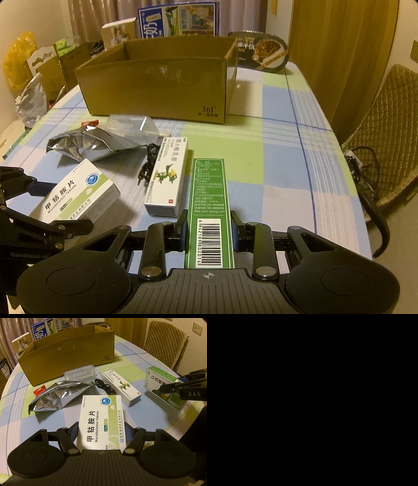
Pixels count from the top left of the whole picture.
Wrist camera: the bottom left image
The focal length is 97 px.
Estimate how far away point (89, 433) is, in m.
0.128
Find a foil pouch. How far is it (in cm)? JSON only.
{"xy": [57, 395], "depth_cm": 20.7}
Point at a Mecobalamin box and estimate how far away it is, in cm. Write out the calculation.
Position in the image: (102, 420)
Endpoints: (79, 422), (124, 423)
Size in the image = √((124 − 79)² + (423 − 422)²) = 45 px
Actual size ≈ 6.6 cm
Depth = focal length × actual size / size in the image = 97 × 6.6 / 45 = 14.2 cm
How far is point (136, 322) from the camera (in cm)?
67.7
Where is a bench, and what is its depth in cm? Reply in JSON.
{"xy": [136, 360], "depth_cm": 37.1}
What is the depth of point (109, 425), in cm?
13.5
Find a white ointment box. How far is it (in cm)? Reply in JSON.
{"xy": [121, 387], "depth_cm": 23.4}
